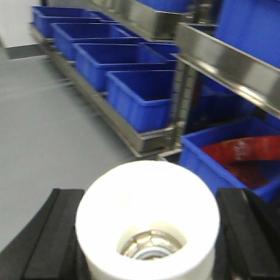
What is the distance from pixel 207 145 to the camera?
125.3 centimetres

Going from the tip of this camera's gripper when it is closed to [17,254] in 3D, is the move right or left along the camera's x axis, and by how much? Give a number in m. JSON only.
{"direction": "left", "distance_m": 0.035}

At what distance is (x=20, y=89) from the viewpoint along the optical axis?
2.246m

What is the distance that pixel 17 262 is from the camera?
0.239ft

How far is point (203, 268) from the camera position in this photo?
3.30 inches

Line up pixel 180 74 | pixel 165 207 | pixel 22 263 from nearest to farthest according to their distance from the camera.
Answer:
pixel 22 263
pixel 165 207
pixel 180 74

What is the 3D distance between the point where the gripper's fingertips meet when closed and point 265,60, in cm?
72.0

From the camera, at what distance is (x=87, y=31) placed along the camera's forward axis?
2.298 m

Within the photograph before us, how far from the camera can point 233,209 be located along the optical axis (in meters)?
0.108

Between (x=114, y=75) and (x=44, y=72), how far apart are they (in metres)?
1.145

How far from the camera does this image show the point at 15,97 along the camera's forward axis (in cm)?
214.1

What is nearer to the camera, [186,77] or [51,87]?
[186,77]

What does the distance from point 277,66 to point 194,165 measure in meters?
0.526

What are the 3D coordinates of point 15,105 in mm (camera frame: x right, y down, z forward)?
(-870, -245, 2067)

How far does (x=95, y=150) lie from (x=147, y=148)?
43.9 cm

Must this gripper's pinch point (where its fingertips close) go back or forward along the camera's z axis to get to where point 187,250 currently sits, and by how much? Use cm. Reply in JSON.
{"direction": "back", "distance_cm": 3.8}

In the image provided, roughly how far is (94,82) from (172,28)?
0.671 metres

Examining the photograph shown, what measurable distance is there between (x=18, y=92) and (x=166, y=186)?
231.0 centimetres

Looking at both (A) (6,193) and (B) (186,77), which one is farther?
(A) (6,193)

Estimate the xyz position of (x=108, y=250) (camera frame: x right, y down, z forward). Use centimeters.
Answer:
(-0.9, 3.3, 8.8)

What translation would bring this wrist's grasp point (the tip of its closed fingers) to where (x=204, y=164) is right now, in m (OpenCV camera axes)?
(0.232, 0.063, 0.943)

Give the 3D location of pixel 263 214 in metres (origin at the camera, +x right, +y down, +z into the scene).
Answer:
(0.042, 0.025, 0.098)

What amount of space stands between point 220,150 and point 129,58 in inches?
45.02

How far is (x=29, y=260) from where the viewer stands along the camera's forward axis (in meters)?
0.074

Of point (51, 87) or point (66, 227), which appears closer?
point (66, 227)

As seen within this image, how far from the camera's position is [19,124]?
1902 millimetres

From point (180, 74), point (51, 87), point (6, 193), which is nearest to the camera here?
point (180, 74)
